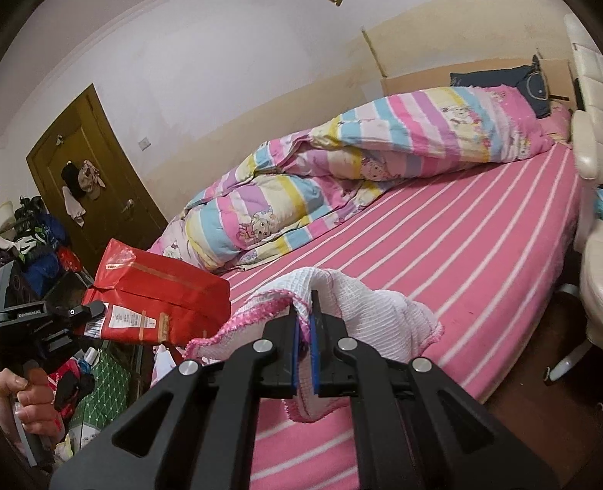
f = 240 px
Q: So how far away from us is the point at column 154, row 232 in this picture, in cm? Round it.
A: It's 159 centimetres away.
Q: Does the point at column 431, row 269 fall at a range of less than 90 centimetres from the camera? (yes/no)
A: yes
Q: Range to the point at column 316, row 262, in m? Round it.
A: The depth is 0.62 metres.
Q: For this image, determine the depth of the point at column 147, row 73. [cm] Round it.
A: That's 117 centimetres.
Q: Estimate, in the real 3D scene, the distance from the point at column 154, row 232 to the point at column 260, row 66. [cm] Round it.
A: Approximately 157 centimetres.
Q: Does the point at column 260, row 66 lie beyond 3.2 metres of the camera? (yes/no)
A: no
